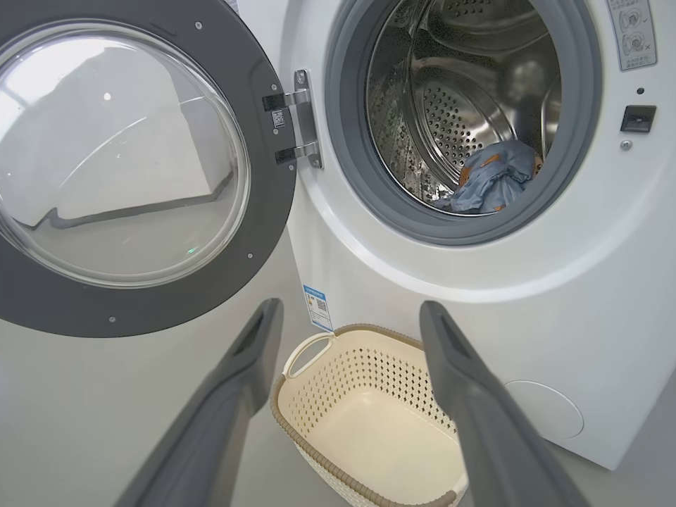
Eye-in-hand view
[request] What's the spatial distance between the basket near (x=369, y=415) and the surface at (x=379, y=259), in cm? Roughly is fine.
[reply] Around 26 cm, point to point.
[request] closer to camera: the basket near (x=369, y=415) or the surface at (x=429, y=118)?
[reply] The basket near (x=369, y=415) is closer to the camera.
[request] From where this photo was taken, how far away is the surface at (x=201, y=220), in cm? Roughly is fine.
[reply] Looks like 46 cm.
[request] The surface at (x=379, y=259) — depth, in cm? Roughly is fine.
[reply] Its depth is about 55 cm.
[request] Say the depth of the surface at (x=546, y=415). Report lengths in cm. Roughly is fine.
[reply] I'd estimate 45 cm.
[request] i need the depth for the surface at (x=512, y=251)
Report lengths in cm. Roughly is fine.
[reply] Roughly 40 cm.
